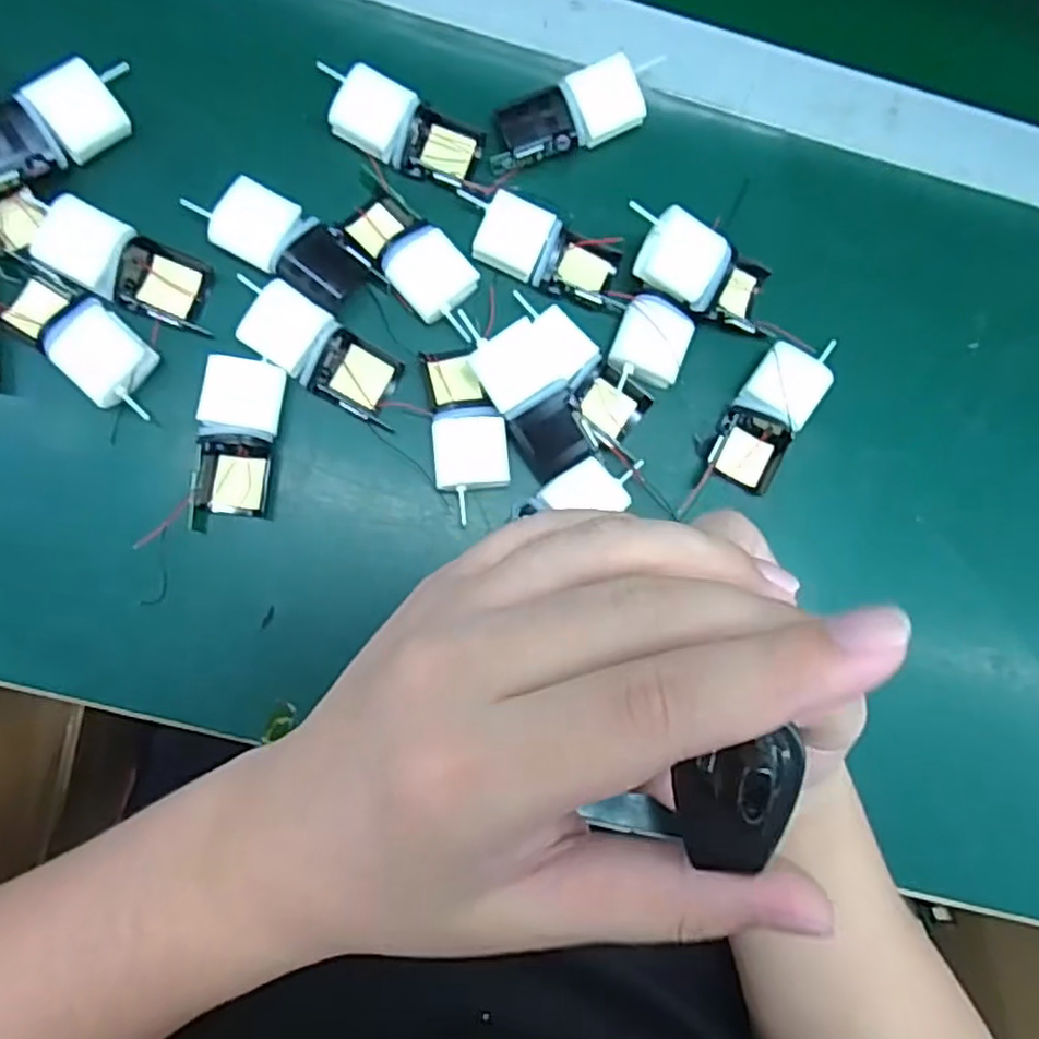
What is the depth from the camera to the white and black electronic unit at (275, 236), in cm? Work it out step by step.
Opposite edges: (181, 198), (352, 296)
Actual span across the line of sight: about 10.0 cm
Span in the image = sqrt((352 - 181)^2 + (296 - 198)^2) = 197 px
Focal length: about 750 px
Depth = focal length * actual span / span in the image = 750 * 10.0 / 197 = 38.1 cm
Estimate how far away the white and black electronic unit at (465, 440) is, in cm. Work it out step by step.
Opposite edges: (445, 354), (465, 528)
Actual span across the line of sight: about 8.9 cm
Span in the image = sqrt((465 - 445)^2 + (528 - 354)^2) = 175 px
Depth = focal length * actual span / span in the image = 750 * 8.9 / 175 = 38.1 cm
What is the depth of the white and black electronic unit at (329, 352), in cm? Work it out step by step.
Opposite edges: (237, 273), (395, 384)
Actual span across the line of sight: about 9.8 cm
Span in the image = sqrt((395 - 237)^2 + (384 - 273)^2) = 193 px
Depth = focal length * actual span / span in the image = 750 * 9.8 / 193 = 38.1 cm
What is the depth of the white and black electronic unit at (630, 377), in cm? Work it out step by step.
Opposite edges: (668, 300), (599, 439)
Actual span across the line of sight: about 8.0 cm
Span in the image = sqrt((668 - 599)^2 + (439 - 300)^2) = 155 px
Depth = focal length * actual span / span in the image = 750 * 8.0 / 155 = 38.7 cm
